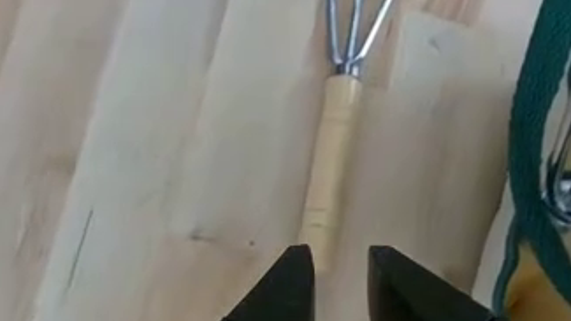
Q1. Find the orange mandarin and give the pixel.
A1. no orange mandarin in view

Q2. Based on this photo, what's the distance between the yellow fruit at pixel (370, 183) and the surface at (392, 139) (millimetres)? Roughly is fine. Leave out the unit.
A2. yellow fruit not visible

